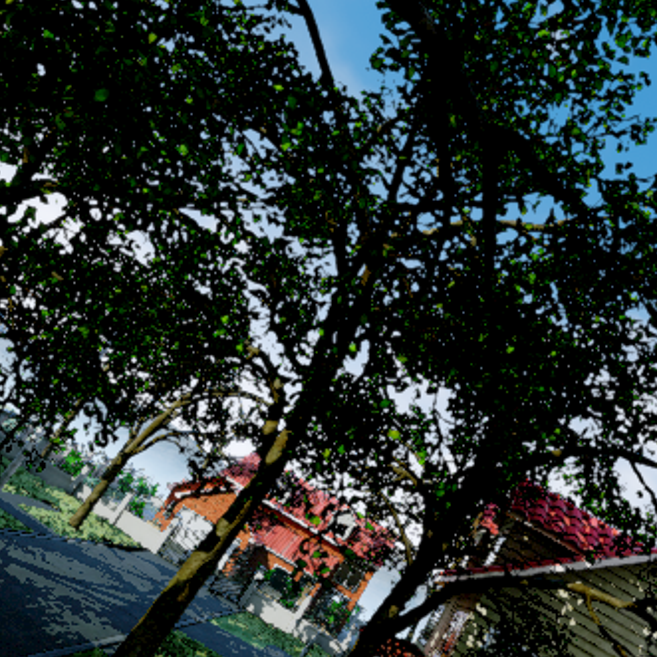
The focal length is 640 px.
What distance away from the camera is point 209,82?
6.50m

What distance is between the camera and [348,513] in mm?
52223

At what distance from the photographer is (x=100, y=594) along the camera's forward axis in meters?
22.9

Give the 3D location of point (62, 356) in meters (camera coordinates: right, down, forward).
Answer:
(-5.79, 0.74, 15.06)

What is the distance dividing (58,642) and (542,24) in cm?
1724

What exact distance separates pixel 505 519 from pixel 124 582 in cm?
1722

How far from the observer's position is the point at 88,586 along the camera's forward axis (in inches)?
908

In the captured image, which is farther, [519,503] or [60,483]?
[60,483]

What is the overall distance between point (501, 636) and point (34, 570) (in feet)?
52.9

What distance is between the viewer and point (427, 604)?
1030 cm

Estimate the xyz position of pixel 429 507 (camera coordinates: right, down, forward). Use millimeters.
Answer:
(2102, 3664, 12398)

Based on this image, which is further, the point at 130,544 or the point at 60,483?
the point at 60,483

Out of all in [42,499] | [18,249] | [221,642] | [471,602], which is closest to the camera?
[18,249]

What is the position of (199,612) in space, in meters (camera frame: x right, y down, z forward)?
(-5.87, 13.40, 29.40)

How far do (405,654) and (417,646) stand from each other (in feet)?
14.3

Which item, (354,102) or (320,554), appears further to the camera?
(354,102)

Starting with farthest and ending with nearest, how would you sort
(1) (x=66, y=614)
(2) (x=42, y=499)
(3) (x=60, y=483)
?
(3) (x=60, y=483), (2) (x=42, y=499), (1) (x=66, y=614)

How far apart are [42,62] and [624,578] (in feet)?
50.0

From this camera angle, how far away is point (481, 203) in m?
8.87

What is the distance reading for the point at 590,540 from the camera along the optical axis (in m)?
15.2

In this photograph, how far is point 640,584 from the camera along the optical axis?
14.2m

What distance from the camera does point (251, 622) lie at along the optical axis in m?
33.7

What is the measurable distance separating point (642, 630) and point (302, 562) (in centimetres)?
1049
